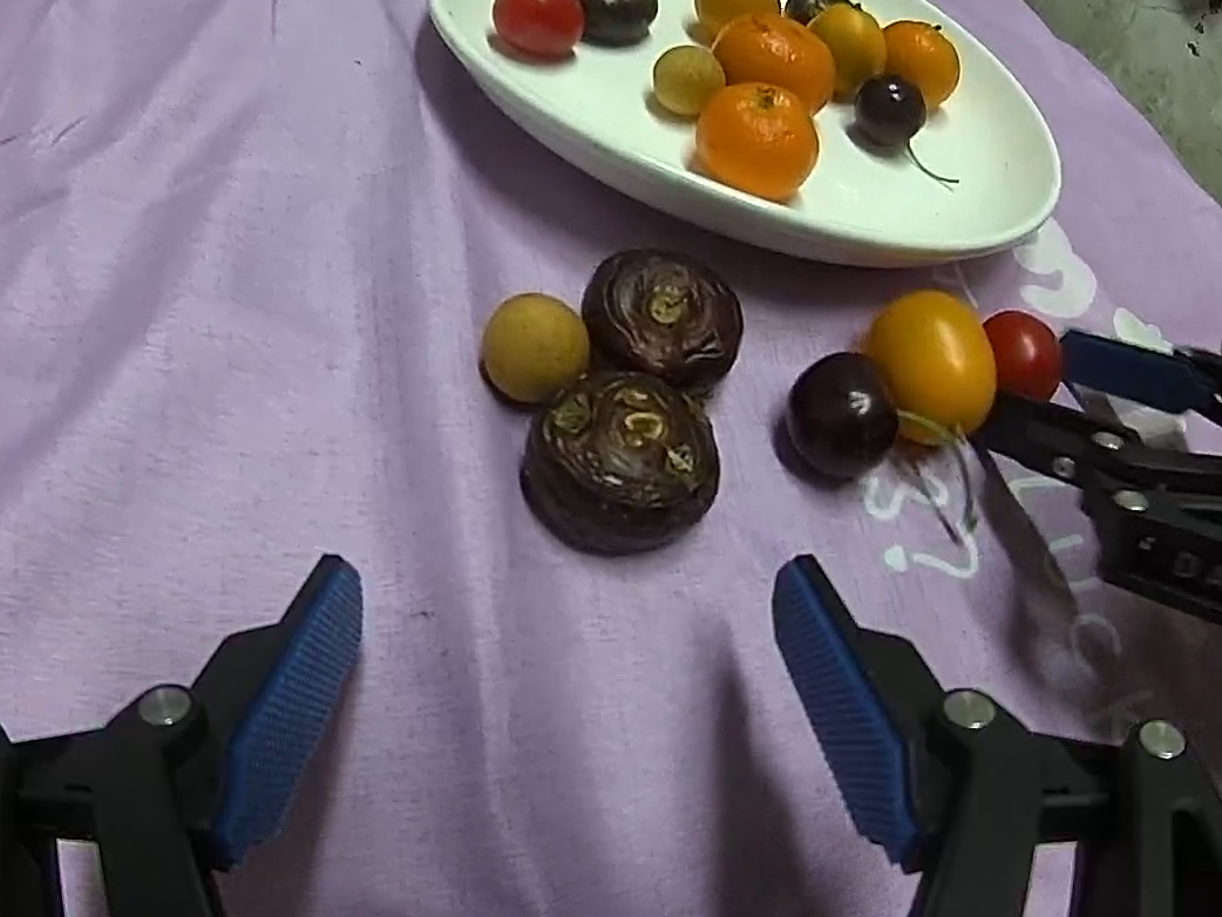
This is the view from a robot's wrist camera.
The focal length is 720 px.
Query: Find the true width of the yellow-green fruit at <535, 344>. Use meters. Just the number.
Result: 0.024
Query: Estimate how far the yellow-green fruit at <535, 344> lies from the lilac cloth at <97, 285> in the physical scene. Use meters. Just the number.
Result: 0.121
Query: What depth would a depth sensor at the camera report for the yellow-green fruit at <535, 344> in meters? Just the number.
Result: 0.155
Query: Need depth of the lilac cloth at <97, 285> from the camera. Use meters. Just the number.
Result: 0.164
